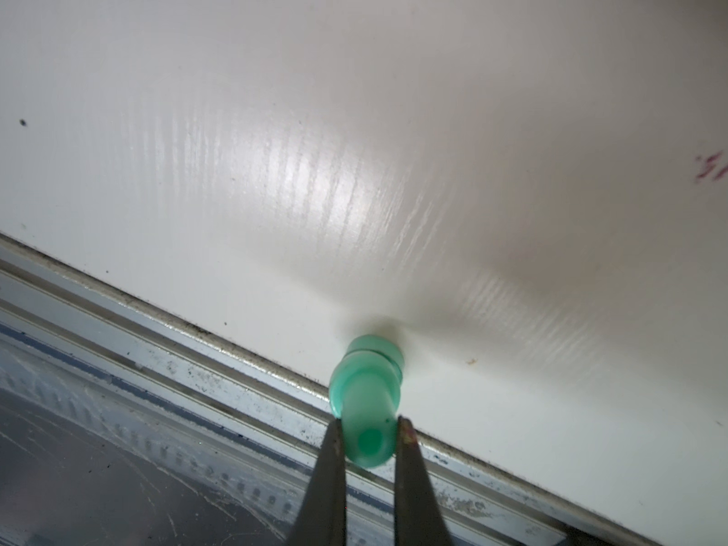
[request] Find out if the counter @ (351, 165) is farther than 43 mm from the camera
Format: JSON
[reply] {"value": true}
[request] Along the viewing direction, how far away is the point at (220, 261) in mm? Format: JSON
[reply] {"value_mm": 127}
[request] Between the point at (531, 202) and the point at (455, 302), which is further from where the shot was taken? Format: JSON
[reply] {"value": "point at (455, 302)"}
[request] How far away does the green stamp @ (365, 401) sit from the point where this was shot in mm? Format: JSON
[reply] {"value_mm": 106}
